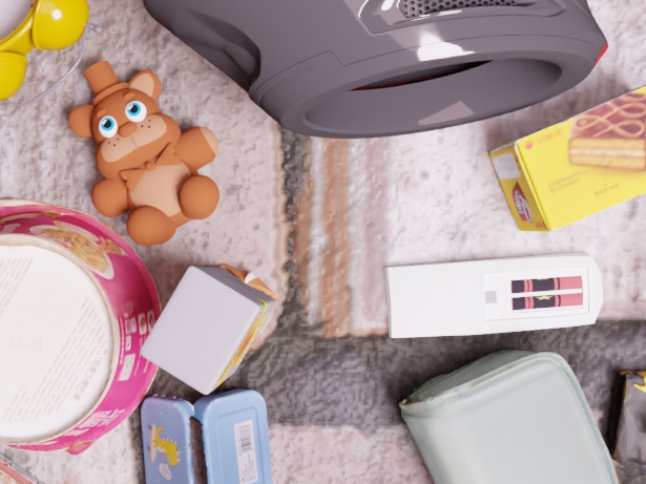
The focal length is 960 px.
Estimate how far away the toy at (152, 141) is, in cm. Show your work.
Edges: (142, 70), (142, 245)
Real size ~ 11.7 cm
Size in the image = 245 - 70 = 175 px
Distance from the camera = focal length * real size / size in the image = 960 * 11.7 / 175 = 64.2 cm
